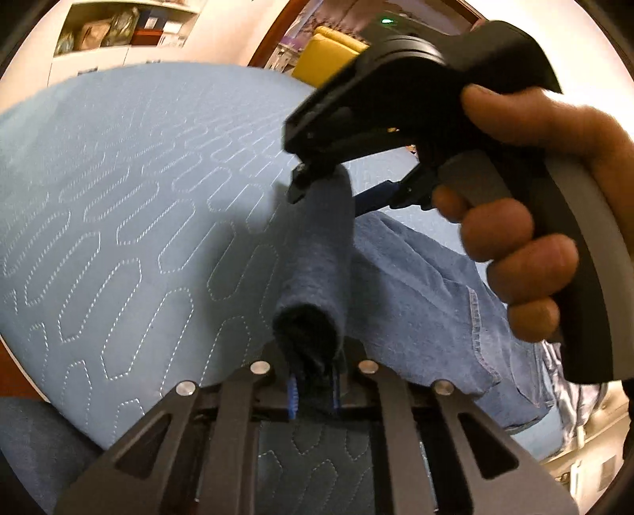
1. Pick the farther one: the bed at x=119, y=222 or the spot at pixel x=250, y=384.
The bed at x=119, y=222
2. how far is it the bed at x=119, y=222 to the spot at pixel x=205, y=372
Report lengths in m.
0.123 metres
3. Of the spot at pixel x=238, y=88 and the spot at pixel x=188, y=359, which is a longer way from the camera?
The spot at pixel x=238, y=88
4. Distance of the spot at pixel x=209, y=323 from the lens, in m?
0.135 metres
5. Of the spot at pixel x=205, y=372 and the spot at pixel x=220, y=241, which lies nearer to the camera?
The spot at pixel x=205, y=372
